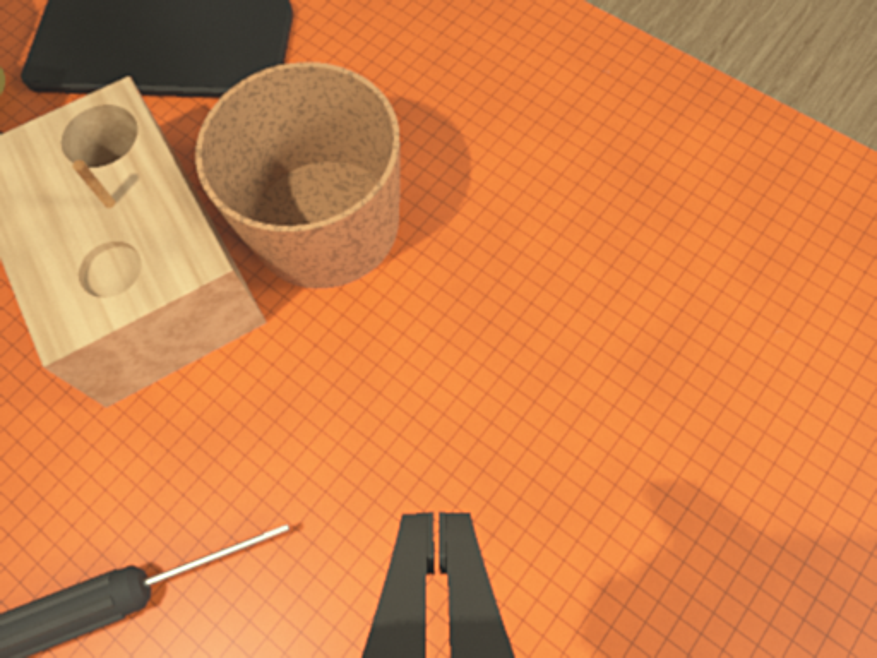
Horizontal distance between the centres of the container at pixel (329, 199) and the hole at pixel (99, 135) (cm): 9.2
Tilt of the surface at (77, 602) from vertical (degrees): 83
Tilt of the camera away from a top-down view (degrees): 23
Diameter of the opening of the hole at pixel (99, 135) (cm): 3.4
